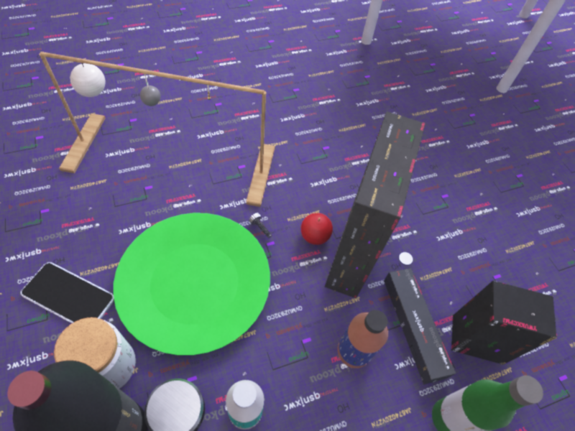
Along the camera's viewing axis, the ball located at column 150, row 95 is 0.762 metres out.
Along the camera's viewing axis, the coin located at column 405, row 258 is 0.833 metres out.
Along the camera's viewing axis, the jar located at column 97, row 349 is 0.591 metres out.
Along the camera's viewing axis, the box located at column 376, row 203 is 0.560 metres out.
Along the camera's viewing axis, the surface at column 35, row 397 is 0.377 metres out.
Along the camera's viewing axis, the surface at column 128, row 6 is 1.203 metres out.
